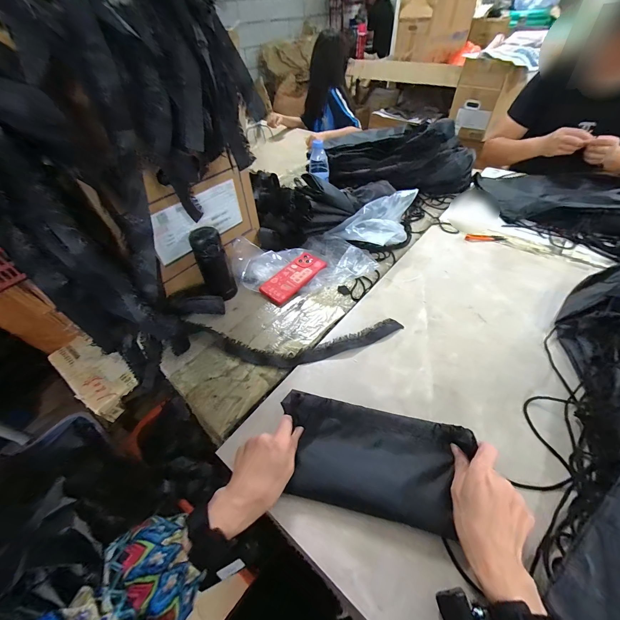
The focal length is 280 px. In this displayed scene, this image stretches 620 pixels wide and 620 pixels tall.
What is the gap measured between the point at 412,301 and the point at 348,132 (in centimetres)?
91.9

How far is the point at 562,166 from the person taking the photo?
2.969 feet

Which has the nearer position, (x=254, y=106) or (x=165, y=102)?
(x=165, y=102)

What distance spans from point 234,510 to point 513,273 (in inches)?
27.02

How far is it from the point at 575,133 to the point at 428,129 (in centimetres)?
40.6

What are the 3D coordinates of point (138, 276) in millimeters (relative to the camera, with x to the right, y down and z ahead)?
(-284, -56, 461)

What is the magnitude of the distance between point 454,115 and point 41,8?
213.8cm

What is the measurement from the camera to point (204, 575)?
0.962 ft

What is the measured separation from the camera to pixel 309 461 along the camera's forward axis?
14.56 inches

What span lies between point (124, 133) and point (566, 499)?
2.470ft

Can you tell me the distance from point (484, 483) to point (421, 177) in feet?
2.732

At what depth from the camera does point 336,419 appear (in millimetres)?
405

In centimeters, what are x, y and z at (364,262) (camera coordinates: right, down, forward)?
(12.3, -10.7, 63.0)

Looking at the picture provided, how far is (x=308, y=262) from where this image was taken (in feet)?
2.282

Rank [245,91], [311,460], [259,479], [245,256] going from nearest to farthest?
[259,479], [311,460], [245,91], [245,256]

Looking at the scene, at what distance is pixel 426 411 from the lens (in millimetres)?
430

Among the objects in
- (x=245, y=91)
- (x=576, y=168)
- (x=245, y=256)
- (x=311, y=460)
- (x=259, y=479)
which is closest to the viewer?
(x=259, y=479)

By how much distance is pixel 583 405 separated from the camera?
0.413 m

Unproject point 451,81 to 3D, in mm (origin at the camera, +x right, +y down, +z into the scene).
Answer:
(1014, -1639, 2007)

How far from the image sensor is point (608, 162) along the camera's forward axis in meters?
0.812

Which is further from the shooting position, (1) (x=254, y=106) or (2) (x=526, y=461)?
(1) (x=254, y=106)

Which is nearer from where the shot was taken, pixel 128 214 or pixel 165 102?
pixel 165 102

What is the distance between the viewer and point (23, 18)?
11.75 inches
